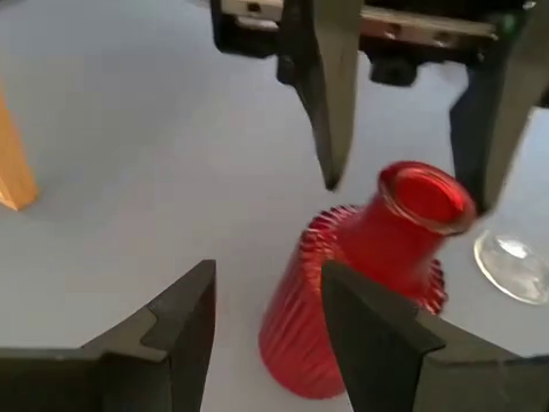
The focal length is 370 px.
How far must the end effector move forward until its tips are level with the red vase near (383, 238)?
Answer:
0.7 cm
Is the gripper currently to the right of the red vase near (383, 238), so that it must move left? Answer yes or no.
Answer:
no
